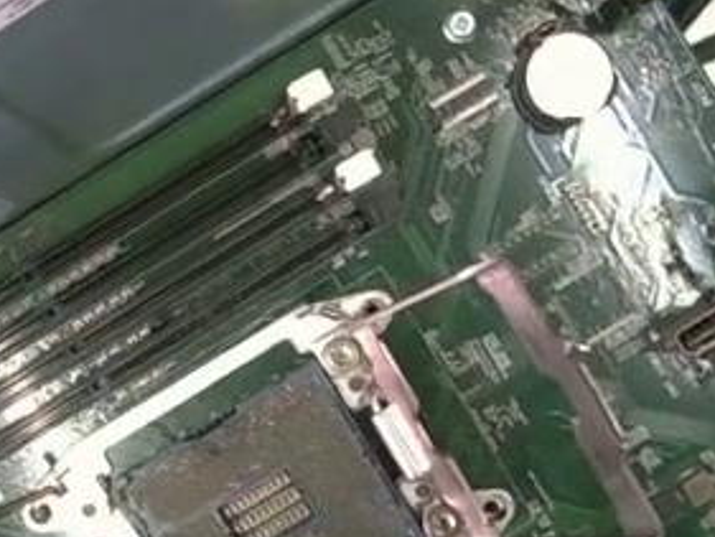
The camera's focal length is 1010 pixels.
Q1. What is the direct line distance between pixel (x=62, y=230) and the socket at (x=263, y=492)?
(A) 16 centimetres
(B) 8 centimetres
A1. B

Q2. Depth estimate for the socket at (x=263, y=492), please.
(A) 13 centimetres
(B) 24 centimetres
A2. B

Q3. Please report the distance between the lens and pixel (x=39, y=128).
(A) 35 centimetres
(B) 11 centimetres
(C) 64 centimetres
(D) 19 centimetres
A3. D

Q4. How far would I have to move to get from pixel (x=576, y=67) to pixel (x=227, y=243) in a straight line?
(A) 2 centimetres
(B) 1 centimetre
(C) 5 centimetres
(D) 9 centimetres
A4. D

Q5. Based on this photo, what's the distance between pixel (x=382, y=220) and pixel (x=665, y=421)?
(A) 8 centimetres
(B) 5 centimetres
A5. A

